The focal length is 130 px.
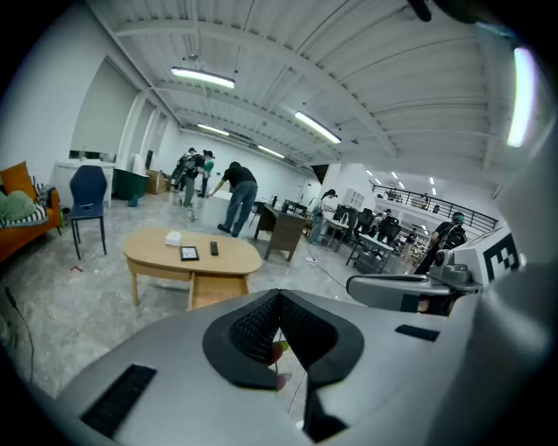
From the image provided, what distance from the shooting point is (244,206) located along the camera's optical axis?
2.22m

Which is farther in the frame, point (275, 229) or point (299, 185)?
point (299, 185)

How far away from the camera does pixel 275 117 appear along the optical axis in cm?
278.4

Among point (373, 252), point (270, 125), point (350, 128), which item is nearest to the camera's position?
point (350, 128)

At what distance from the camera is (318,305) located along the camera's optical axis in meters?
0.08

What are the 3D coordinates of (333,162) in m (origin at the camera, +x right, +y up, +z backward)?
(1.905, 2.105, -4.073)

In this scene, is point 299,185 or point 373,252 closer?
point 373,252

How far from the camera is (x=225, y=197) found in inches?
101.81

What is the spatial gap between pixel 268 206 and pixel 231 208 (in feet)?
2.10

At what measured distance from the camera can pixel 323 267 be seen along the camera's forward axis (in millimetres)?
2229

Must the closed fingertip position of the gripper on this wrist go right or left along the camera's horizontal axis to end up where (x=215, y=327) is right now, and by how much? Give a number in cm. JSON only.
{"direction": "left", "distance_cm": 4.0}

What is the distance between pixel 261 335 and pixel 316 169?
6.04m

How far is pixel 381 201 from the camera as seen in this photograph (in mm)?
5273

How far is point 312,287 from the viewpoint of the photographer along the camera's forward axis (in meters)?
1.59

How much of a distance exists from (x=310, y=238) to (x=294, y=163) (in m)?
3.81

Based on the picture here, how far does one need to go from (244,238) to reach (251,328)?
247.1 cm

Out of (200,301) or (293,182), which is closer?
(200,301)

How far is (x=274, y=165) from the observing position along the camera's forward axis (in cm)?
564.5

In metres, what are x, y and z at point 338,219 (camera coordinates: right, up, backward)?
(1.772, 0.132, -3.627)

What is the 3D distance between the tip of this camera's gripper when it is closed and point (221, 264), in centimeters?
79.6

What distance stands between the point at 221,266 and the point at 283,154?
5397 millimetres

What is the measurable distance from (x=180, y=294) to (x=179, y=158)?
18.974ft

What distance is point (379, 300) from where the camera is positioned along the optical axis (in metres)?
0.09

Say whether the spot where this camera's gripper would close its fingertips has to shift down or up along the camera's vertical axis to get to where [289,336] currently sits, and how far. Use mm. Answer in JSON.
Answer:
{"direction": "down", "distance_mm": 36}

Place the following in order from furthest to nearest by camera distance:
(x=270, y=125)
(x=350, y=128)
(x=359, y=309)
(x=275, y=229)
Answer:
(x=270, y=125) → (x=350, y=128) → (x=275, y=229) → (x=359, y=309)

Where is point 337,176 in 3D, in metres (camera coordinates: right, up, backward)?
(1.945, 1.538, -3.916)

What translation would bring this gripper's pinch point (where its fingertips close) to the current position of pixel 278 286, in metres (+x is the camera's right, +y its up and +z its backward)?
(-0.001, -0.668, -1.315)
